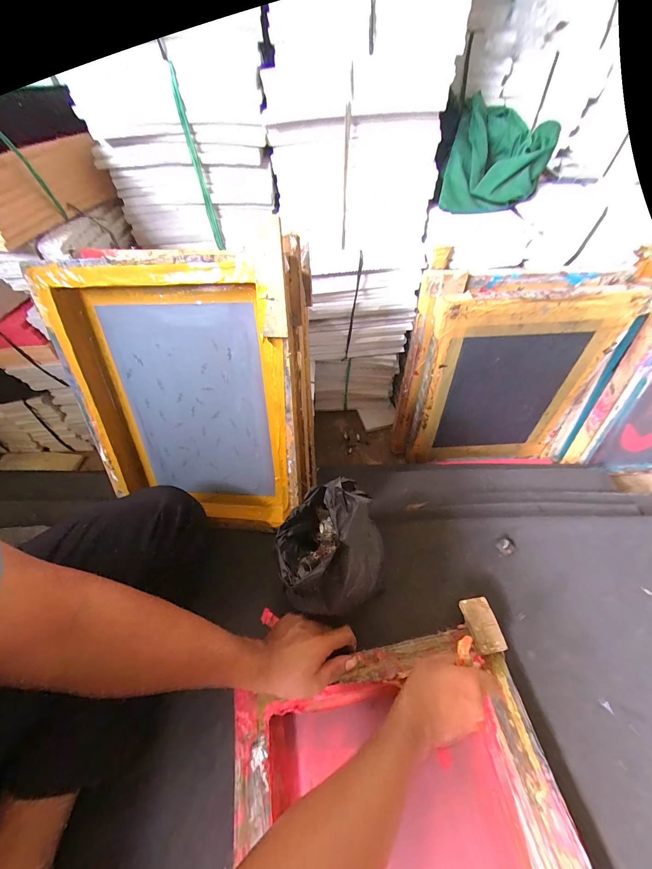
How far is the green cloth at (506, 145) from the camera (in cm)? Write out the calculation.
Endpoints: (437, 153), (553, 153)
Actual span ~ 21.4 cm
Span in the image = 553 - 437 = 116 px
Focal length ~ 300 px
Depth = focal length * actual span / span in the image = 300 * 21.4 / 116 = 55.3 cm
